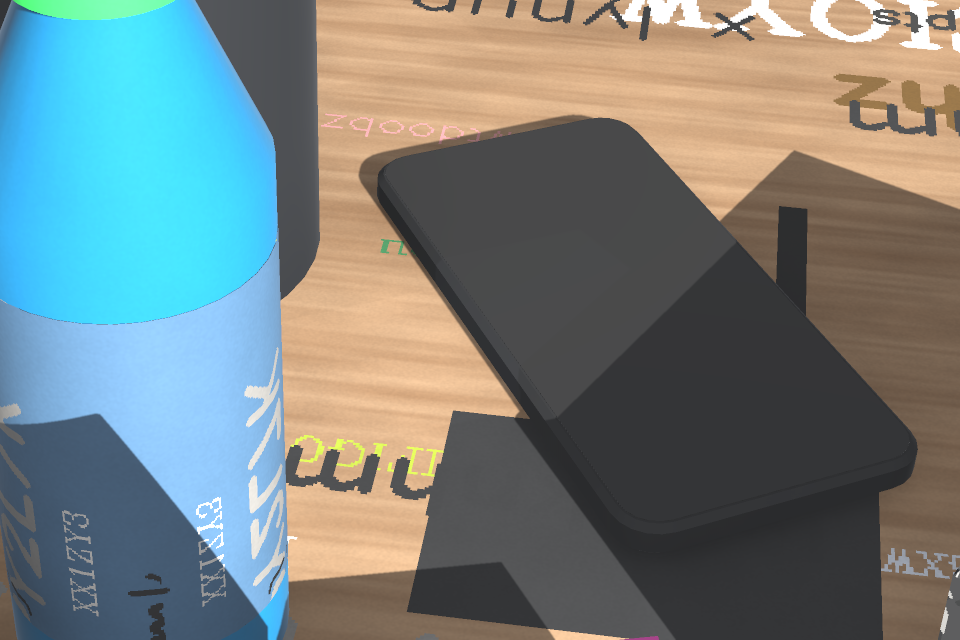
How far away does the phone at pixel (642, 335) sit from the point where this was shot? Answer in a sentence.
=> The range from the camera to the phone at pixel (642, 335) is 46.6 cm.
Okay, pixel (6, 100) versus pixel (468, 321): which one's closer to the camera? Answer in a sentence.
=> Comparing how far pixel (6, 100) and pixel (468, 321) are from the camera, the nearer is pixel (6, 100).
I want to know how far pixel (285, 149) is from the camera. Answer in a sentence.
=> The distance from the camera to pixel (285, 149) is 46.4 cm.
